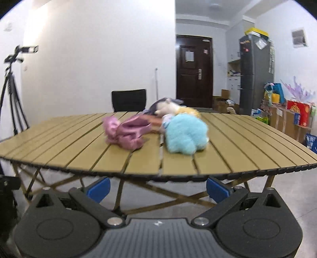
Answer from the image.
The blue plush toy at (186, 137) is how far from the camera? 273 millimeters
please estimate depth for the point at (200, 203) 305 millimeters
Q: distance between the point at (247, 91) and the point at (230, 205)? 2965 millimeters
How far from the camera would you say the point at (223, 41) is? 3222 millimeters
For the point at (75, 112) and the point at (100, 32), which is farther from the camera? The point at (75, 112)
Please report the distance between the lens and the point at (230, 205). 67 millimeters
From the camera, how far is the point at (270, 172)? 211 millimeters
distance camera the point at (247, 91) 2320 millimeters
